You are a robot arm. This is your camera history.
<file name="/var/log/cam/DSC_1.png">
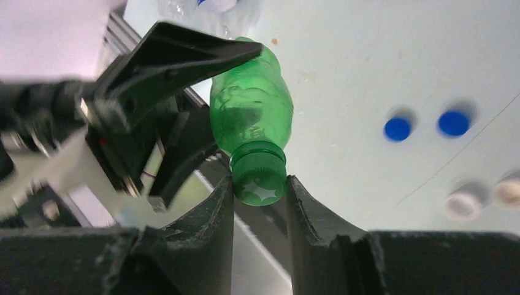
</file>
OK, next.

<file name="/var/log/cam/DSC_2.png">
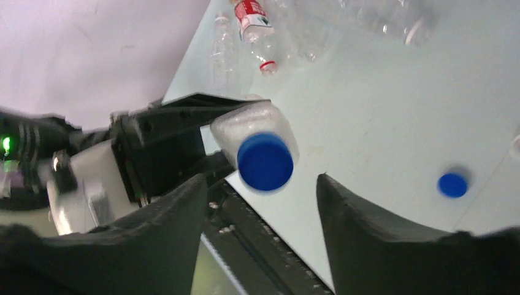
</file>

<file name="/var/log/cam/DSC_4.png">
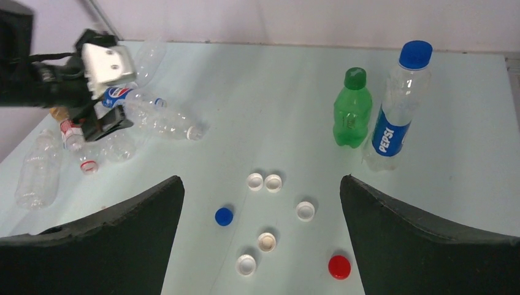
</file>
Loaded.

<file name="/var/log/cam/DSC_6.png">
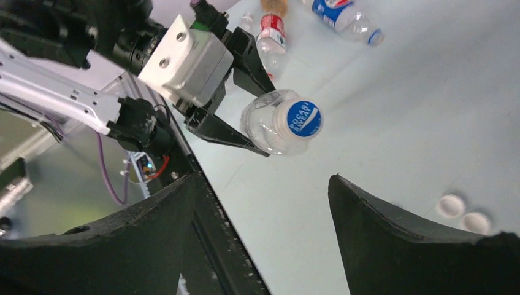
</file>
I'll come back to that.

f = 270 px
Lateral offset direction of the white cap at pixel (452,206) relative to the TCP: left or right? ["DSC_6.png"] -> right
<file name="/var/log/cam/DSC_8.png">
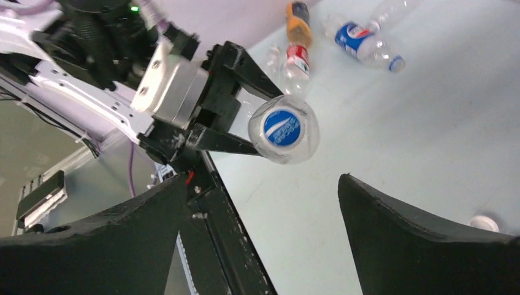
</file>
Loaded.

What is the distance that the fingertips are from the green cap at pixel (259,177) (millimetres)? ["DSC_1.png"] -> 19 mm
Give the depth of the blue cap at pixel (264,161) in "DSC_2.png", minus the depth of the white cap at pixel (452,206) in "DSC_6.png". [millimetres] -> -239 mm
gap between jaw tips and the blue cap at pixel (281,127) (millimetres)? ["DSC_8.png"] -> 39 mm
